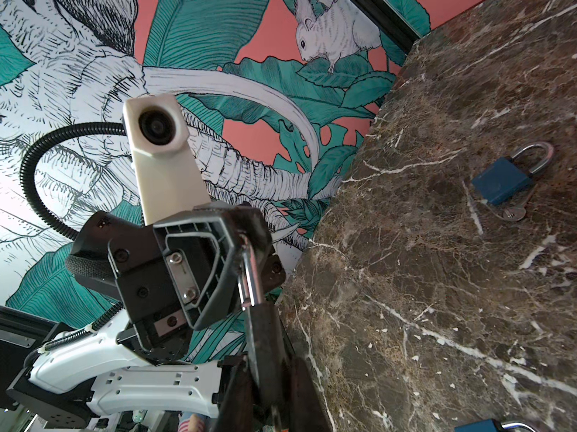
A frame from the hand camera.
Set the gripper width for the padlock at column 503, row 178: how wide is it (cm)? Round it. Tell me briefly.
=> Somewhere near 4 centimetres.
